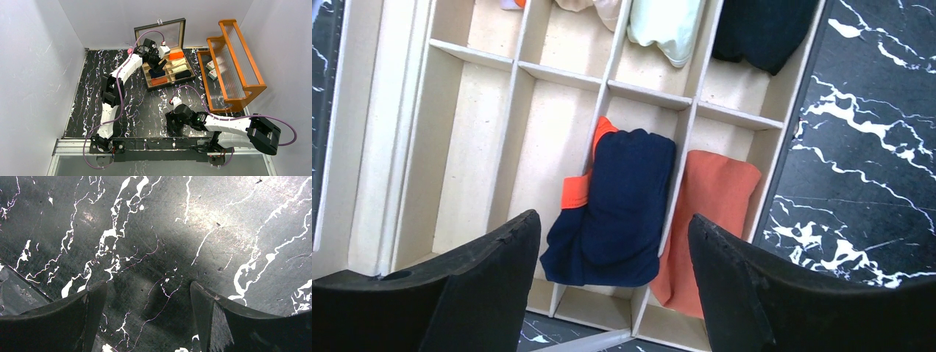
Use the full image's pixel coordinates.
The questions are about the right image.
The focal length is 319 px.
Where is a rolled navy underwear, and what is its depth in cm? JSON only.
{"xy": [617, 209], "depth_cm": 20.3}
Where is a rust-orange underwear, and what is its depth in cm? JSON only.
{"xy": [713, 194], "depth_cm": 20.0}
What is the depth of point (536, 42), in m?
0.224
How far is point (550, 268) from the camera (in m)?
0.200
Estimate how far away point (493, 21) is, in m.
0.239
